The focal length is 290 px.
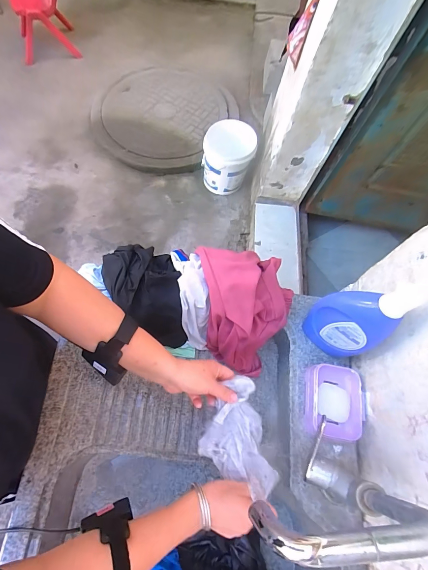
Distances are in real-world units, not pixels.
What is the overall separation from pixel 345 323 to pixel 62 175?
6.206ft

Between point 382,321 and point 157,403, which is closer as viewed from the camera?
point 382,321

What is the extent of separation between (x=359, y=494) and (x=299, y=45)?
144.2cm

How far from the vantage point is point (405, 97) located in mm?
1131

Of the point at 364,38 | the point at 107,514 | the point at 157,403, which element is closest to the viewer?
the point at 107,514

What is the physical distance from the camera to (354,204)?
157.6 cm

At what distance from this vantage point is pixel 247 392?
43.6cm

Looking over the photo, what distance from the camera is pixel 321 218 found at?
1685 millimetres

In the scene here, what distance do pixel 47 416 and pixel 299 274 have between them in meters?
1.281

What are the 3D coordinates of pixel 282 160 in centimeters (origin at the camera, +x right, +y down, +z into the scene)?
(28.0, -52.9, 145.3)

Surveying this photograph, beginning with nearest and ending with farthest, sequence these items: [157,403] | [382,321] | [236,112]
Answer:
[382,321] → [157,403] → [236,112]

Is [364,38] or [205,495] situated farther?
[364,38]

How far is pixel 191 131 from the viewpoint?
2.132 metres

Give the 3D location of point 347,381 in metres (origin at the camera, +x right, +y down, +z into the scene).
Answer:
(0.228, 0.179, 0.535)

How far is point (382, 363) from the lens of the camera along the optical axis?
1.647 feet

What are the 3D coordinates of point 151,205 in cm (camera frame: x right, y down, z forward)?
(-38.3, -43.5, 172.9)

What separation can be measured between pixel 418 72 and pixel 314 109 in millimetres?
297

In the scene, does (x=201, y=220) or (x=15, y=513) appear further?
(x=201, y=220)

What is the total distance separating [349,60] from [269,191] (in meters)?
0.593

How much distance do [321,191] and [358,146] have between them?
0.769 feet

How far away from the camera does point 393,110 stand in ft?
3.831

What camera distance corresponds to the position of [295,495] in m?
0.448

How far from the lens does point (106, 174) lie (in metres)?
1.815
